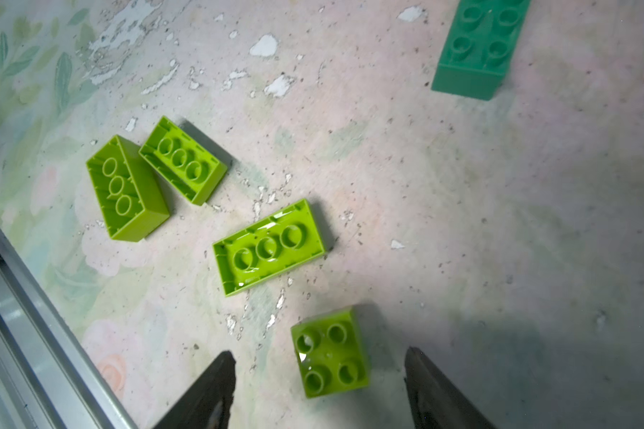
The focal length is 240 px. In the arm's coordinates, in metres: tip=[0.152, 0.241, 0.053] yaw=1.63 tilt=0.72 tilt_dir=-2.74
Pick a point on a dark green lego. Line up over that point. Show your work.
Dark green lego: pixel (473, 64)
Spot straight below the gripper: (325, 349)
Error right in the image ≈ 0.077 m
Error up in the image ≈ 0.128 m
Image right, in the arm's axes = (cos(yaw), sin(yaw)) = (cos(1.63), sin(1.63)) = (-0.059, 0.998)
Image up, in the arm's axes = (-sin(yaw), cos(yaw)) = (-0.998, -0.059)
Move = error right × image right + error up × image up = 0.077 × (-0.059, 0.998) + 0.128 × (-0.998, -0.059) = (-0.132, 0.069) m
Target = tip + move = (0.152, 0.241) + (-0.132, 0.069) = (0.020, 0.310) m
Distance to move = √((-0.132)² + 0.069²) = 0.149 m
Lined up already (within 0.02 m)? 0.149 ≥ 0.02, so no
